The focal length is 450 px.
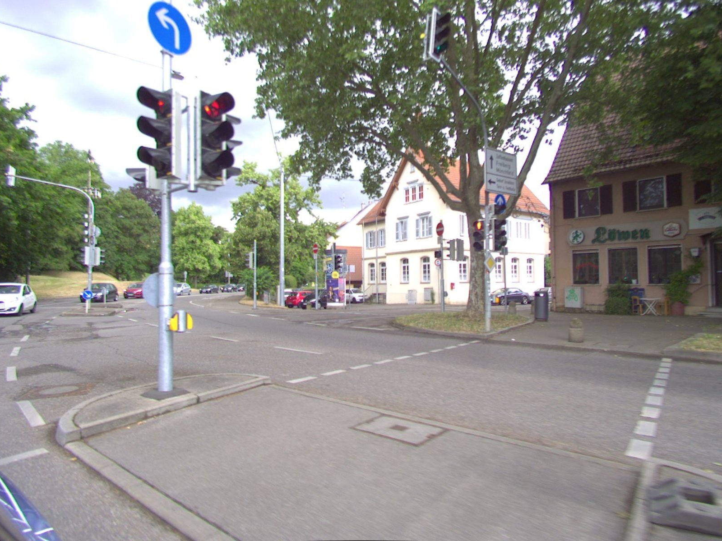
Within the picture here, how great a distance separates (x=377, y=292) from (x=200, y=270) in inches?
1797

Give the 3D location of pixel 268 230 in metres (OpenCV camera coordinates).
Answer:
(-7.21, -3.03, 34.98)

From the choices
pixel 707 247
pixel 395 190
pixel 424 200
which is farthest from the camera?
pixel 395 190

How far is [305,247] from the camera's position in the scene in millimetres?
40570

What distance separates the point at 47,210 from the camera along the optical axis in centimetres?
3159

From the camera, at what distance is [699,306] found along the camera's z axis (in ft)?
59.5

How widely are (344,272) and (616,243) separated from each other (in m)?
16.3

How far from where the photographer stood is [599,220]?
830 inches

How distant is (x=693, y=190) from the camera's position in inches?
722

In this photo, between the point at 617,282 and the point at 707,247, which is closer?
the point at 707,247

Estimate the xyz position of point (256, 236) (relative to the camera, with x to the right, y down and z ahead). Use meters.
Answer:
(-7.90, -2.55, 34.08)

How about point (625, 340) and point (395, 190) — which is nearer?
point (625, 340)

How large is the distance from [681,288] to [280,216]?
1119 inches

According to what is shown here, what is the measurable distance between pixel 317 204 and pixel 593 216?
2651 centimetres

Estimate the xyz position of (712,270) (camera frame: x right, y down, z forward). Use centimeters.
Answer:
(1399, 1, 1784)

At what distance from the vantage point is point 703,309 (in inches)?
710

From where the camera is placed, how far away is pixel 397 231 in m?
40.5

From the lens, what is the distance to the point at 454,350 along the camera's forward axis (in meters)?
10.8

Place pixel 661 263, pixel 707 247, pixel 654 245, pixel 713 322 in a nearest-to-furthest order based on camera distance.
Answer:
pixel 713 322, pixel 707 247, pixel 654 245, pixel 661 263

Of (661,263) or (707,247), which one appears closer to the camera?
(707,247)

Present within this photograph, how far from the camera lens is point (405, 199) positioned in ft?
131

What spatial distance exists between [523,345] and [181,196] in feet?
31.0

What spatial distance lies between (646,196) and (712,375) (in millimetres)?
14575
